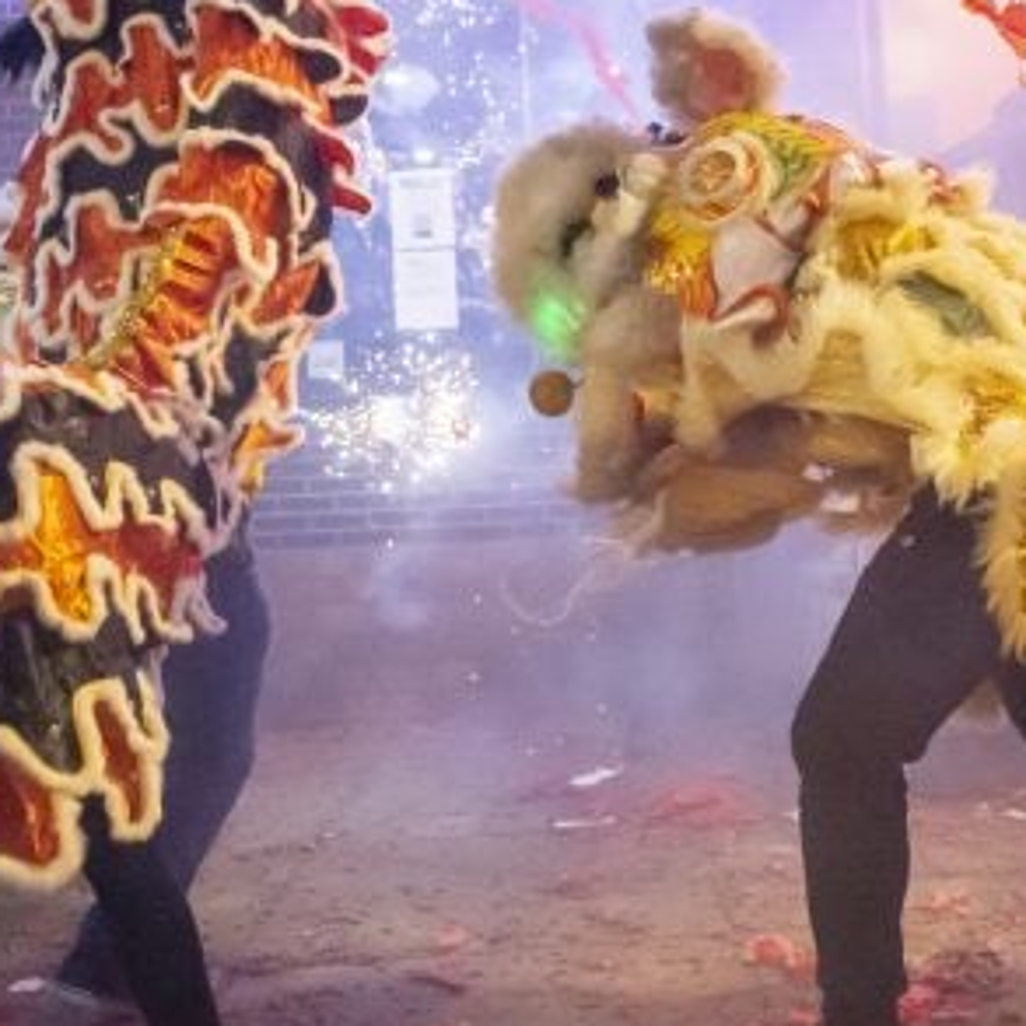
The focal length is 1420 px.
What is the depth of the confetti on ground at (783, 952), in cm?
340.2
